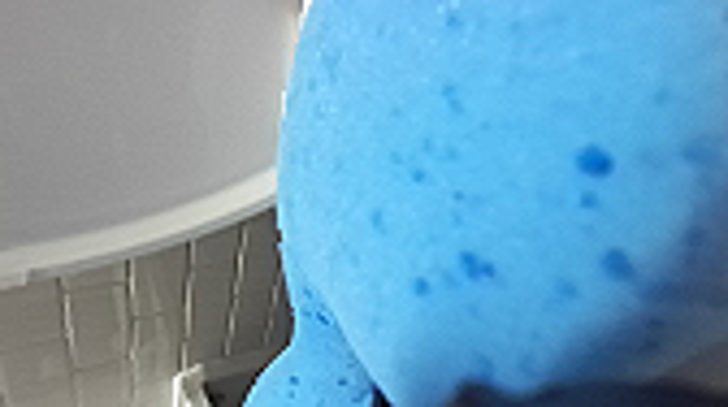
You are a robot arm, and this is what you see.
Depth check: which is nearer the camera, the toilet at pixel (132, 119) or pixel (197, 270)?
the toilet at pixel (132, 119)

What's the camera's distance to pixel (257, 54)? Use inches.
~8.2 inches

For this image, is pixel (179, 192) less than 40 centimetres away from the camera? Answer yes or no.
yes

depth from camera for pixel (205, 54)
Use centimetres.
~20.4 centimetres

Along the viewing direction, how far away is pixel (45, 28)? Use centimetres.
~17.8 centimetres

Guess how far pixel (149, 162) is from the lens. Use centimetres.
~21.2 centimetres

